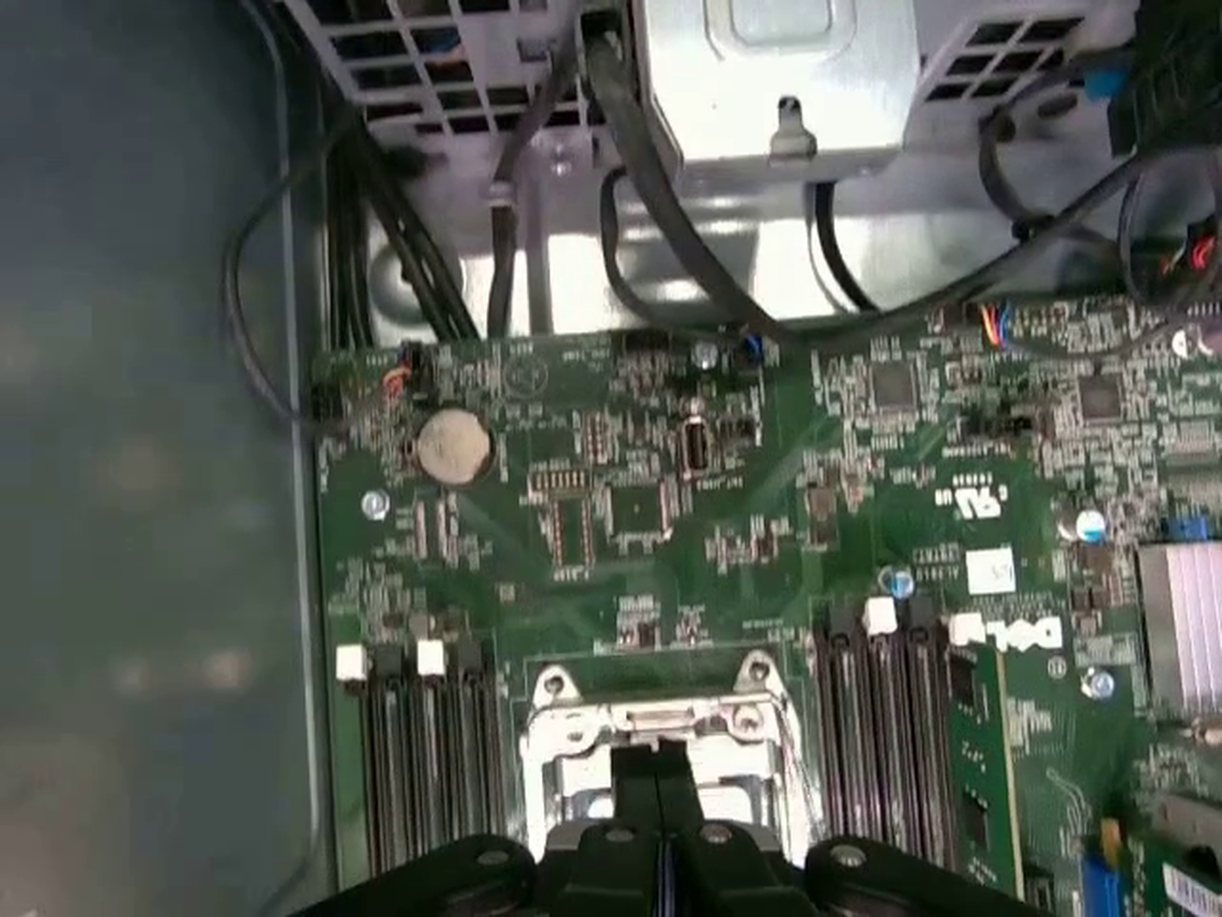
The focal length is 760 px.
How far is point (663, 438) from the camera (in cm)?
21.1
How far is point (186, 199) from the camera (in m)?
0.160
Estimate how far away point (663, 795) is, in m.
0.127
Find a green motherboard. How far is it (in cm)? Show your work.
Pixel: (898, 539)
Endpoints: (325, 605), (1182, 605)
Size in the image = 1182 - 325 = 857 px
Physical size ≈ 23.0 cm
Distance from the camera = focal length * physical size / size in the image = 760 * 23.0 / 857 = 20.4 cm
